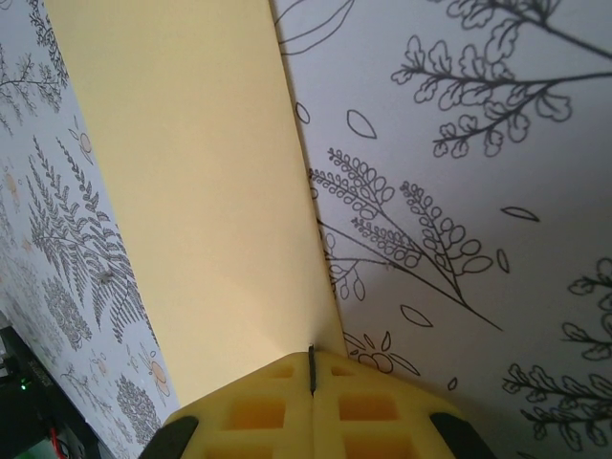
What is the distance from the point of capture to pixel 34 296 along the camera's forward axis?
0.912ft

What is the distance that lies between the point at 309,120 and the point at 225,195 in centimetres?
3.3

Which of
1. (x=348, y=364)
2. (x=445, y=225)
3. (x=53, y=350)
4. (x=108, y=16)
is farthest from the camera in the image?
(x=53, y=350)

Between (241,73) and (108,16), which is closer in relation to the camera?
(241,73)

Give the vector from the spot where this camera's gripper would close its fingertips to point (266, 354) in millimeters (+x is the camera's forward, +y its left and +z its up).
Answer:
(11, 13, 1)

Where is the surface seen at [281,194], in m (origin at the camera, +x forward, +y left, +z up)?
(0.082, 0.006, 0.008)

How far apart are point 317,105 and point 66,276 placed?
0.665 feet

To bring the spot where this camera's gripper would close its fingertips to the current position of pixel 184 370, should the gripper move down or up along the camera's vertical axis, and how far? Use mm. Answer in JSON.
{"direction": "down", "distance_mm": 19}

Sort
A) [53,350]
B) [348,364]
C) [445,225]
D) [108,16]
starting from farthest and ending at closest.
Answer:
1. [53,350]
2. [108,16]
3. [348,364]
4. [445,225]

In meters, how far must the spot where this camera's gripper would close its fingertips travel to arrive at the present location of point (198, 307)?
0.05

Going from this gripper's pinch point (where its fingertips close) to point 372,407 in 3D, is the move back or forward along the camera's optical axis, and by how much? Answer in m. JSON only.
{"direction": "back", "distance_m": 0.021}

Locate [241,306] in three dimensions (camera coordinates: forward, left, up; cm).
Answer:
(10.5, 1.9, -2.2)

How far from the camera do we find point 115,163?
0.13 m

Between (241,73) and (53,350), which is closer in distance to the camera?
(241,73)

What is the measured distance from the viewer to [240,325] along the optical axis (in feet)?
0.35

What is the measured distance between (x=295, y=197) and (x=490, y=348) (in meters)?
0.05

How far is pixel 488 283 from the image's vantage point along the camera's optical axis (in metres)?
0.06

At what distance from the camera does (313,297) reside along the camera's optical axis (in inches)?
3.37

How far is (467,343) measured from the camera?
6.6 centimetres

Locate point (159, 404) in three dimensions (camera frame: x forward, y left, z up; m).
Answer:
(0.177, 0.072, -0.084)

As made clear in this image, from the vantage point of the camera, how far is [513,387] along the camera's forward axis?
0.206 feet

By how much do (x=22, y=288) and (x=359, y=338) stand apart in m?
0.32

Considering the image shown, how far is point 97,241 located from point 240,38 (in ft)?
0.41

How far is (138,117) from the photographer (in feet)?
0.36

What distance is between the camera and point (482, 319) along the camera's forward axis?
0.06m

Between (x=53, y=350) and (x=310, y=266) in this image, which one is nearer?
(x=310, y=266)

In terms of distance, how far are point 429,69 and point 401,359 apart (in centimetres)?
5.5
